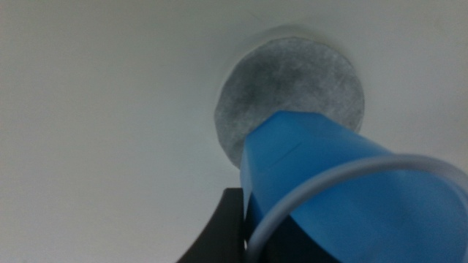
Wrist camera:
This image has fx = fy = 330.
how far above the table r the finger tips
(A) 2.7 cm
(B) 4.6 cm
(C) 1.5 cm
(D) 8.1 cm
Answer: D
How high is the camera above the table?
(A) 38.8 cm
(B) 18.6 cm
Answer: B
